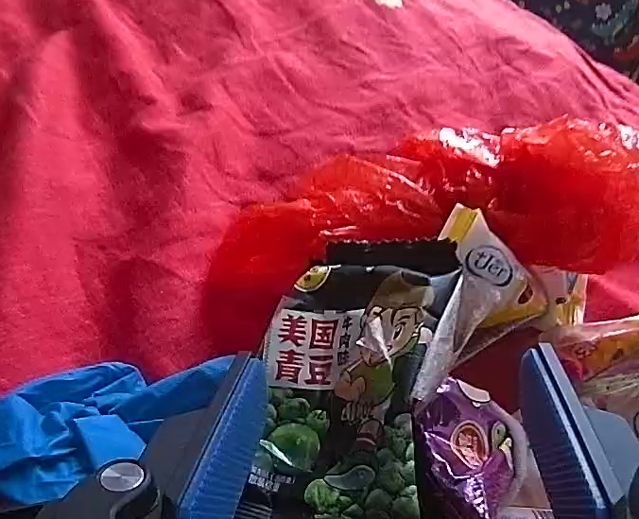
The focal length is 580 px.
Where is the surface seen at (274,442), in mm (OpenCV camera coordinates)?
(-11, 42, 128)

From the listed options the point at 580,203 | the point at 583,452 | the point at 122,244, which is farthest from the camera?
the point at 122,244

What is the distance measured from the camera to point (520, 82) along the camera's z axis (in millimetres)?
284

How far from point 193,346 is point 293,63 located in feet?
0.530

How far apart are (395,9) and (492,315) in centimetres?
22.0

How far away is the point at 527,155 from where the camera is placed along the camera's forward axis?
0.157 m

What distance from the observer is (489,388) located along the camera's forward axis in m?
0.180

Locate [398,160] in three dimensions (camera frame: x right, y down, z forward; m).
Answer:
(0.023, -0.030, 0.170)

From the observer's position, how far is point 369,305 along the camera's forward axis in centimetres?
13.7

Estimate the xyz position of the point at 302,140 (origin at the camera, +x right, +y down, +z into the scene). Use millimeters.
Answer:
(-7, -49, 237)

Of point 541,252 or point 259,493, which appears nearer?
point 259,493

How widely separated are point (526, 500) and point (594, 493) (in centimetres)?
8.2

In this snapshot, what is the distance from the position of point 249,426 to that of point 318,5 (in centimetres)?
27.2

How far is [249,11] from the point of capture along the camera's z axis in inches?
11.66

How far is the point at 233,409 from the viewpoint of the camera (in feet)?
0.327

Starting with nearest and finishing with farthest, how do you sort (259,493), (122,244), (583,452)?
(583,452) → (259,493) → (122,244)

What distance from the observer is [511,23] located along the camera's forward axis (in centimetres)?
32.6

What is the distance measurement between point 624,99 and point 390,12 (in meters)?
0.150

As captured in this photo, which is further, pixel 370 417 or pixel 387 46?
pixel 387 46

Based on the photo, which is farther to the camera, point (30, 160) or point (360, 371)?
point (30, 160)

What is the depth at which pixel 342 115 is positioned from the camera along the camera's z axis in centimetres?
24.9

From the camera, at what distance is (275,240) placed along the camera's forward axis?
0.554 feet

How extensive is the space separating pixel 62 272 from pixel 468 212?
0.122 m
